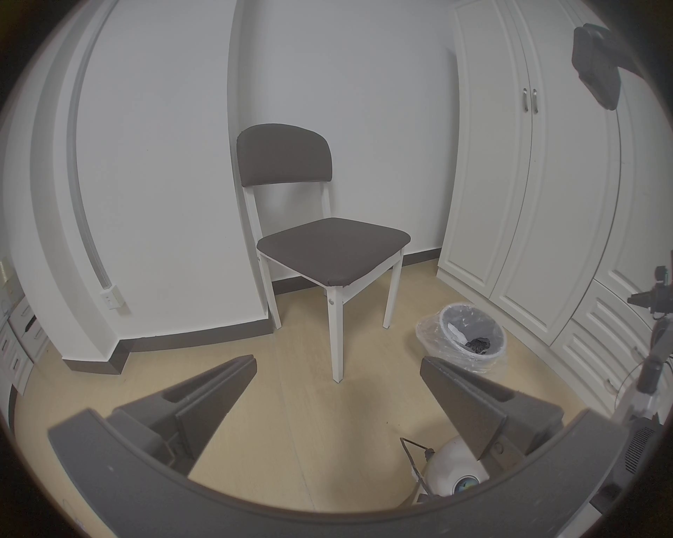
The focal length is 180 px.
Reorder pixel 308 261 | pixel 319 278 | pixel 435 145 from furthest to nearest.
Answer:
pixel 435 145 → pixel 308 261 → pixel 319 278

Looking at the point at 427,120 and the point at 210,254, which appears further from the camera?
the point at 427,120

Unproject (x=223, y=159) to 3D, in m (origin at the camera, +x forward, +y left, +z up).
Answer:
(0.424, 0.328, 0.319)

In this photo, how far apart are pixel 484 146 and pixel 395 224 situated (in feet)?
2.177

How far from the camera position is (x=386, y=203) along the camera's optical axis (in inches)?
39.15

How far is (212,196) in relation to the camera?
460mm

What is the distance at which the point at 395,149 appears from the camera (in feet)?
2.809

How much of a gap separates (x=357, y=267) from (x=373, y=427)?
0.485m

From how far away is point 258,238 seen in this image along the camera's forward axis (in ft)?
1.864

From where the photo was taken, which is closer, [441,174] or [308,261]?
[308,261]

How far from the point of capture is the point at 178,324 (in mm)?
589

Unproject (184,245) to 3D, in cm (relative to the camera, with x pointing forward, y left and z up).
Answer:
(48.8, 50.1, 7.9)

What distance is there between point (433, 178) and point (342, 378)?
4.065 ft

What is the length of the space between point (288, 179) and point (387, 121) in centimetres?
66.3

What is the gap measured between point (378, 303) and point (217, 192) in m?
0.859

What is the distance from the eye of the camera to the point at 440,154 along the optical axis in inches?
37.47

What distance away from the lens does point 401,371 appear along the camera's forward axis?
59.3 cm

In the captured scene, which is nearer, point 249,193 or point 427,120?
point 249,193

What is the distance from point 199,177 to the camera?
1.378 feet

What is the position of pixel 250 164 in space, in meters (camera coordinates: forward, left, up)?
(0.459, 0.252, 0.310)

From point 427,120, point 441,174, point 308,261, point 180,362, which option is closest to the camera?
point 308,261

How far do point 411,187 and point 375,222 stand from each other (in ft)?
1.053

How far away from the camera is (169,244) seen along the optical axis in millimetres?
464
